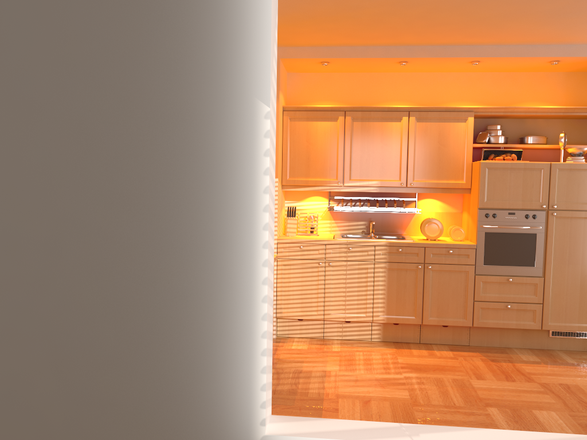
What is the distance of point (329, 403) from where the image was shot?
3.43m

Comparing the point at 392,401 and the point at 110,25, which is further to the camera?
the point at 392,401

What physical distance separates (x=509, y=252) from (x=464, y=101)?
5.16 ft

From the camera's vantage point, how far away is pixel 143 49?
1.13 metres

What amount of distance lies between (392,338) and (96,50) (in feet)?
13.7

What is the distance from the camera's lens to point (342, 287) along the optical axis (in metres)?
4.71

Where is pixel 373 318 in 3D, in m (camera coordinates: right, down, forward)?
(0.74, 0.91, 4.69)

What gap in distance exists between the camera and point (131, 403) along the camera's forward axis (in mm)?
1195

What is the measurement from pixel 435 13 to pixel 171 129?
10.1 ft

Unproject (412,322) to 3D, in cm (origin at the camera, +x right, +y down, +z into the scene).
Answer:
(109, 94, 466)

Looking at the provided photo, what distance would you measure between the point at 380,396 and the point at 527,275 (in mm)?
1924

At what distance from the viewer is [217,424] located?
1177mm

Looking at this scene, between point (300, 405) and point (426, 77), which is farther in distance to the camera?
point (426, 77)

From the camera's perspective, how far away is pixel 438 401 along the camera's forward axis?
3.48 m

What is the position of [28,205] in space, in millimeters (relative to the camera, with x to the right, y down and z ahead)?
(-617, -33, 1186)

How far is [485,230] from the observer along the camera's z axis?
4539 millimetres

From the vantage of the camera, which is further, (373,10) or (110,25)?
(373,10)

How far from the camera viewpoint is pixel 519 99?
4999mm

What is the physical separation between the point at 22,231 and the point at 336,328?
12.8 ft

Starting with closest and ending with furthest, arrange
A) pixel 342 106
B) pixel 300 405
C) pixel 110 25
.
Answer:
pixel 110 25 → pixel 300 405 → pixel 342 106

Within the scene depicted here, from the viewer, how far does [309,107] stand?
488 cm

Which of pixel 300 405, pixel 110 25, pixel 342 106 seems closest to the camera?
pixel 110 25

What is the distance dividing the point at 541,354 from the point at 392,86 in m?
2.87
